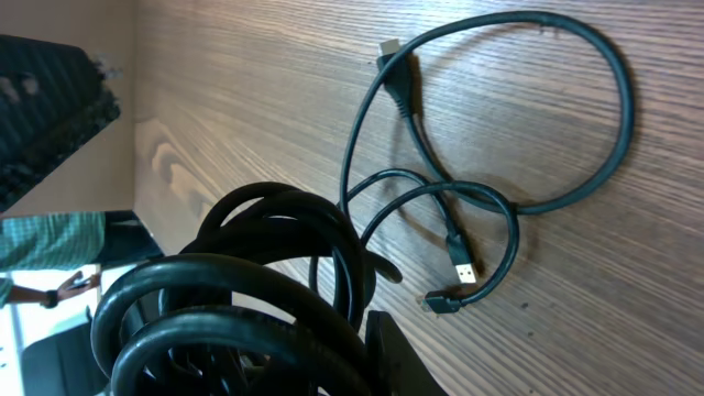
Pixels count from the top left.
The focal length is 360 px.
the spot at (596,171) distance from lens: 0.173 m
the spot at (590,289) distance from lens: 0.180 m
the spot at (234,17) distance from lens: 0.397 m
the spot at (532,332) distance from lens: 0.203 m
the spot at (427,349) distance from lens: 0.257 m
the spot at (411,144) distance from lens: 0.249 m
